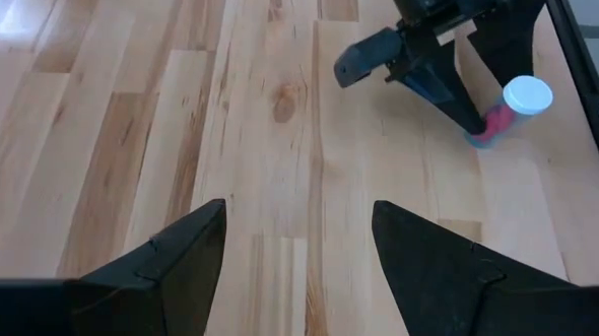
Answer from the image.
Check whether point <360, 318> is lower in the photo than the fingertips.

yes

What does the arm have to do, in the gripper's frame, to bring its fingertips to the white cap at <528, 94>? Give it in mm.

150 mm right / 23 mm up / 113 mm forward

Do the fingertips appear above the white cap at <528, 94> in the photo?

no

